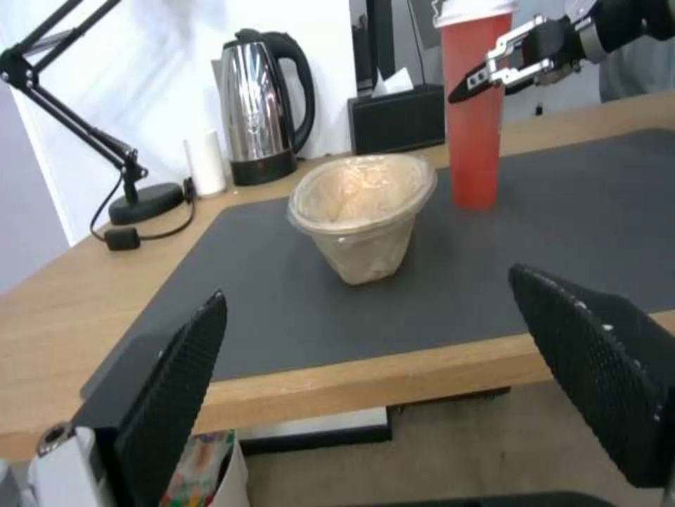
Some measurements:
Input: What's the depth to the point at x=118, y=316 in inches? Format: JSON
Output: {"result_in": 13.8}
Input: Which is further off, the point at x=425, y=472 or the point at x=280, y=203? Format: JSON
Output: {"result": "point at x=425, y=472"}
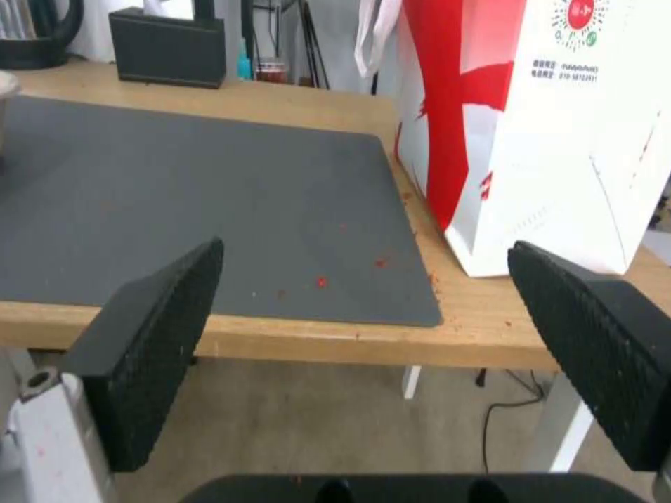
Input: What's the depth to the bag at x=546, y=124 in inches? Format: JSON
Output: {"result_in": 11.6}
Input: Which is further off, the point at x=269, y=143 or the point at x=428, y=286? Format: JSON
Output: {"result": "point at x=269, y=143"}
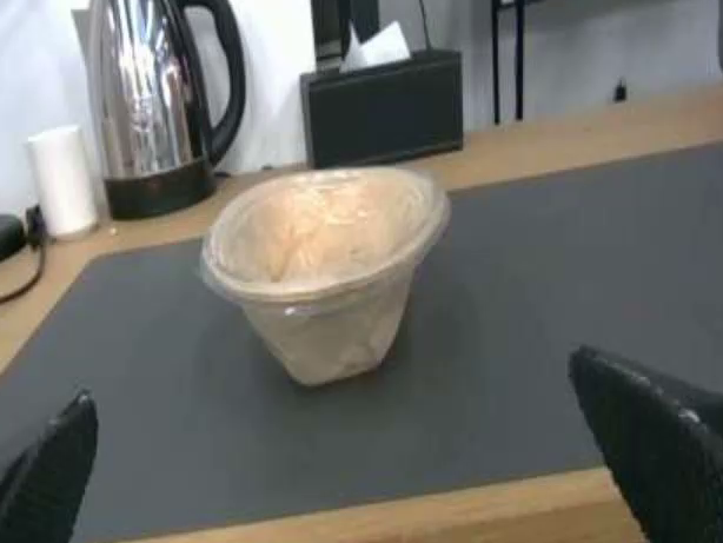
Input: What's the depth to the point at x=337, y=540 in inches? Format: JSON
Output: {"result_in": 8.4}
Input: Which is further off, the point at x=72, y=335 or the point at x=645, y=317? Format: JSON
Output: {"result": "point at x=72, y=335"}
